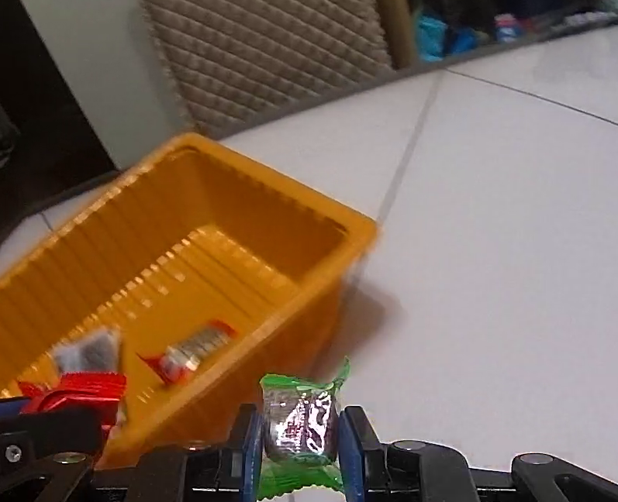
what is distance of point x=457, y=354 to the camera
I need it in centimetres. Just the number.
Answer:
30.7
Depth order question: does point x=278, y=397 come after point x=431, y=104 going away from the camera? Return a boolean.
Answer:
False
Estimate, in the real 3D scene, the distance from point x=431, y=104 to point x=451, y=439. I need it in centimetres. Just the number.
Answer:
31.9
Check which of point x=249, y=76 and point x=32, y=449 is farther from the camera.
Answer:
point x=249, y=76
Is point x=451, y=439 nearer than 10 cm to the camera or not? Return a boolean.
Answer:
False
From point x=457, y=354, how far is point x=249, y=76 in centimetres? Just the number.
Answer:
92.0
